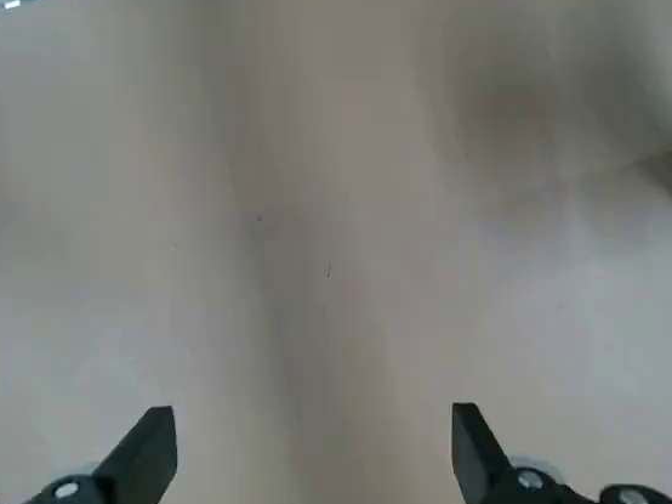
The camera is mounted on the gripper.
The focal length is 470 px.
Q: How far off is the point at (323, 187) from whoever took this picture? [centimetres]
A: 53.6 centimetres
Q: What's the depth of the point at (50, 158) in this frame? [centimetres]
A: 54.5 centimetres
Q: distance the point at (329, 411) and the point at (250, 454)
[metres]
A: 0.110 metres
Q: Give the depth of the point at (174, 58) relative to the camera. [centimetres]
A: 52.9 centimetres
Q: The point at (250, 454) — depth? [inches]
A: 22.4 inches
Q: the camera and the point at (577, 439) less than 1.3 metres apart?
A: Yes
